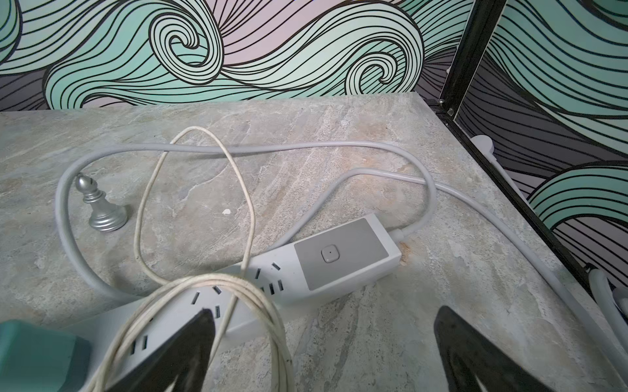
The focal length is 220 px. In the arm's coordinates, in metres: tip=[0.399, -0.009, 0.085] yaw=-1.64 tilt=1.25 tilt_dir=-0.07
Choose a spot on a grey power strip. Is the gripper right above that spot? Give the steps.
Grey power strip: pixel (317, 268)
Going straight down, the gripper lands at: (317, 361)
Gap right in the picture: about -0.001 m
Gap up in the picture: about 0.049 m
Picture right, in the arm's axes = (cos(yaw), sin(yaw)) = (cos(-1.64), sin(-1.64)) = (-0.069, -0.998)
Picture up, in the arm's axes = (-sin(yaw), cos(yaw)) = (0.998, -0.069)
Move = gap right * picture right + gap up * picture up = -0.001 * (-0.069, -0.998) + 0.049 * (0.998, -0.069) = (0.049, -0.002) m
New position = tip + move = (0.399, -0.009) + (0.049, -0.002) = (0.448, -0.011) m
Distance to move = sqrt(0.049^2 + (-0.002)^2) = 0.049 m
Lined up (within 0.02 m)? 0.049 >= 0.02, so no
